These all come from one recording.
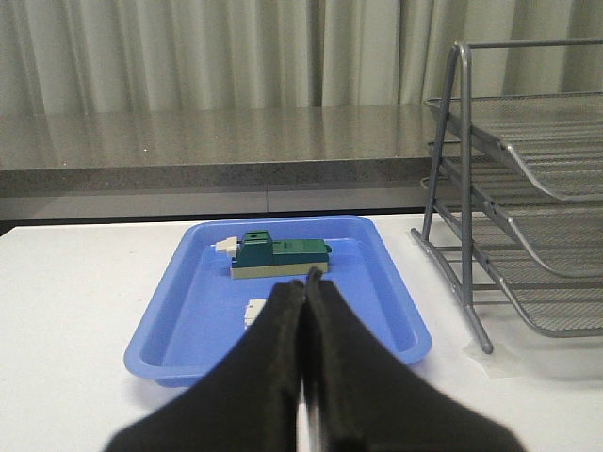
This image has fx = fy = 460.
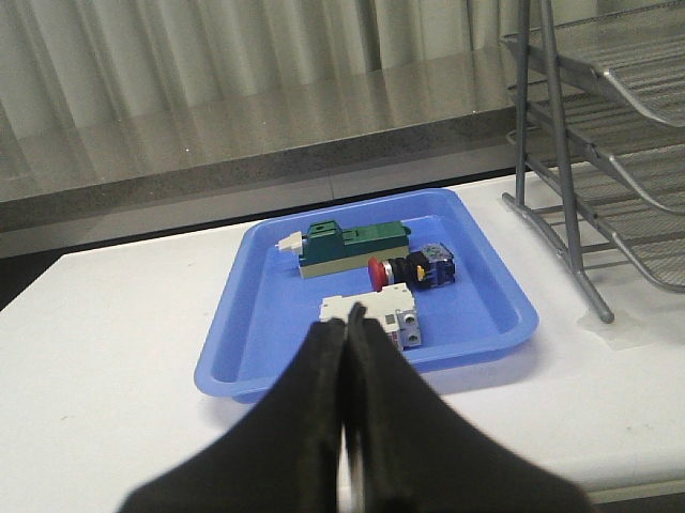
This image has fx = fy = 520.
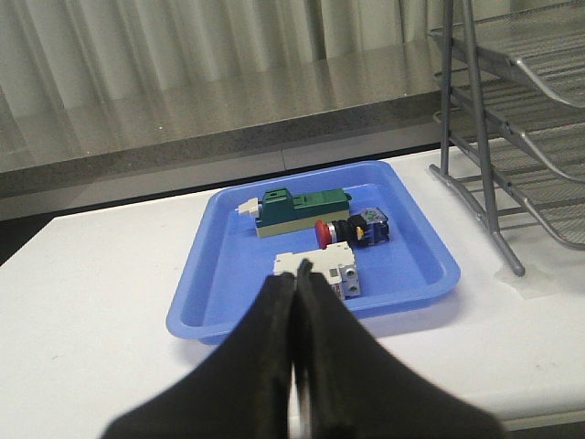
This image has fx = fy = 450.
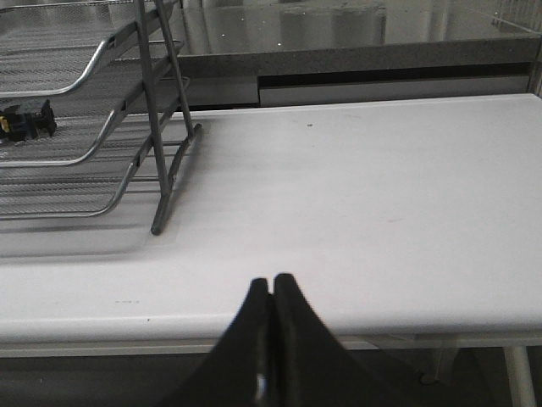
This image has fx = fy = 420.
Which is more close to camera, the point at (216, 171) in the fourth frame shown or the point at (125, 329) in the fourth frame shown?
point at (125, 329) in the fourth frame shown

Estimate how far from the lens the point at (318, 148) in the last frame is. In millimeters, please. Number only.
585

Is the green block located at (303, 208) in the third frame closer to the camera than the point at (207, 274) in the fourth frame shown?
no

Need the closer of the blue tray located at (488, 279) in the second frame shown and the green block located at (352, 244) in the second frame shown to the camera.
blue tray

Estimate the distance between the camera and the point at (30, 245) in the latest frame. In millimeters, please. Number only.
436

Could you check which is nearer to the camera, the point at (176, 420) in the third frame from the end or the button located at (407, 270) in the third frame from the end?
point at (176, 420) in the third frame from the end

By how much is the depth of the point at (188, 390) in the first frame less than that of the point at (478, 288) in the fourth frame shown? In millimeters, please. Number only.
276

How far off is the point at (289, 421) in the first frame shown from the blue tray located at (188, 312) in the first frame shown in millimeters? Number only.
450

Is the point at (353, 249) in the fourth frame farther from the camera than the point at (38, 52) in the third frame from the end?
no

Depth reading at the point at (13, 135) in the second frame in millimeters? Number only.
1219

